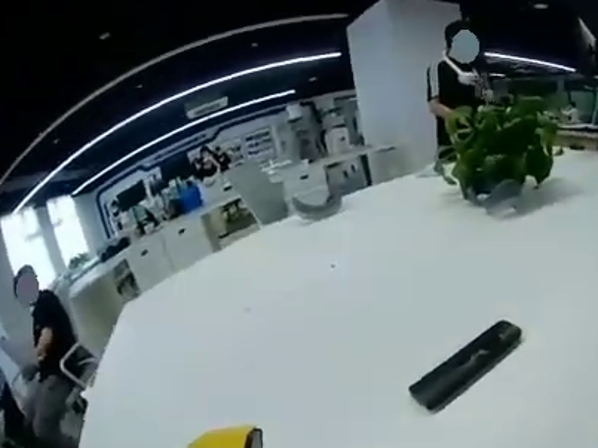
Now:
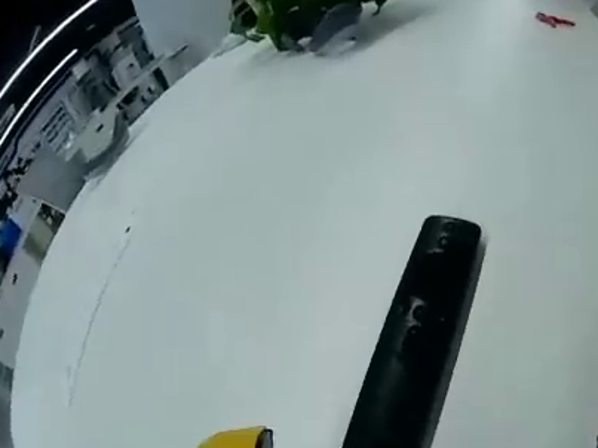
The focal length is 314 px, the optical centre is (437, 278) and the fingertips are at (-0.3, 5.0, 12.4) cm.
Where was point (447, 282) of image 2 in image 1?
[495, 347]
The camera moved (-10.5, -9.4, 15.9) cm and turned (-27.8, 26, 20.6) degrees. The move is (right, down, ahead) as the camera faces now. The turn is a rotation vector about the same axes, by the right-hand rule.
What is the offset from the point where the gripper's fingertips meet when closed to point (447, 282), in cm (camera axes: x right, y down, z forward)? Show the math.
In image 1: (495, 347)
Lens distortion: small
With the camera's turn undone = (495, 347) rotated by (27.8, -26, -20.6) degrees = (342, 193)
Parallax in x = 342 - 447 = -105 px
Pixels from centre = 342 - 437 = -95 px
Depth = (focal length * move right - pixels from centre * move ahead) / parallax = (314 * (-10.5) - (-95) * 15.9) / (-105) = (-3297 - (-1510.5)) / (-105) = -1786.5 / (-105) = 17.0 cm
Right of the camera = (x - centre x) * depth / focal length = (447 - 437) * 17.0 / 314 = 0.5 cm
Down from the camera = (y - centre y) * depth / focal length = (282 - 278) * 17.0 / 314 = 0.2 cm
From the fingertips = (right, down, depth) - fingertips = (0.5, 0.2, 17.0) - (-0.3, 5.0, 12.4) = (0.8, -4.8, 4.6) cm
Between the fingers? no
